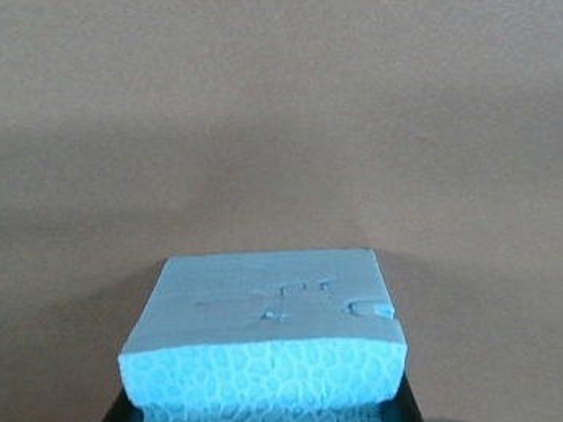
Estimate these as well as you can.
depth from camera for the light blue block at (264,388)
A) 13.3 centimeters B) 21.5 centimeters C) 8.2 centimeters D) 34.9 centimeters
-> A) 13.3 centimeters
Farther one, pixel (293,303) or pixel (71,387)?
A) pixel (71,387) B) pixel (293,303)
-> A) pixel (71,387)
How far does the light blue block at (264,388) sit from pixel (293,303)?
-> 2.3 centimeters
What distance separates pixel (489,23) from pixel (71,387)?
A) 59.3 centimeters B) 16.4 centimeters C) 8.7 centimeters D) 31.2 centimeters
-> B) 16.4 centimeters
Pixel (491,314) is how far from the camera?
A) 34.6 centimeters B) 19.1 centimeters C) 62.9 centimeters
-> B) 19.1 centimeters
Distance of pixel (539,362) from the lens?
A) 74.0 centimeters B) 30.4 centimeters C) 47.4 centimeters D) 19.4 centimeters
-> D) 19.4 centimeters
